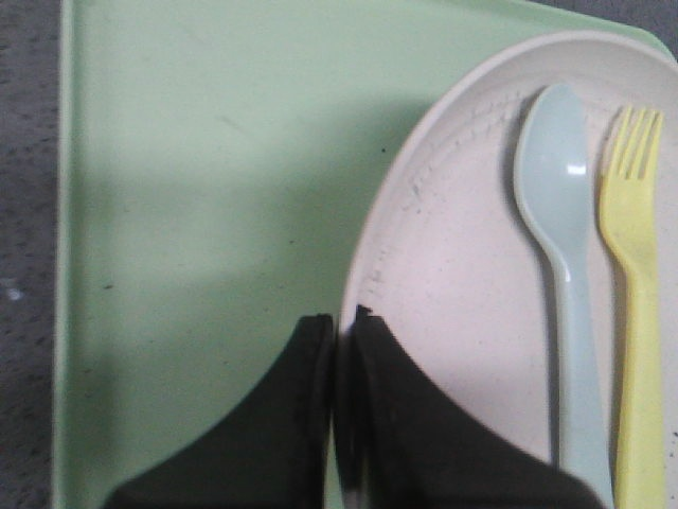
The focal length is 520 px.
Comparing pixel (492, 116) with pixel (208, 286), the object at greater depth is pixel (208, 286).
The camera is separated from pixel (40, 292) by 16.8 centimetres.
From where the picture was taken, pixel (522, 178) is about 16.2 centimetres away.
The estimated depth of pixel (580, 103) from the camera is 17.1 centimetres.
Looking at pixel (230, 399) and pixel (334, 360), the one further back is pixel (230, 399).
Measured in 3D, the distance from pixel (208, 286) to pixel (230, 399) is 4.0 centimetres.
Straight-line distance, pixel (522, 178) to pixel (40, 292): 15.6 centimetres.
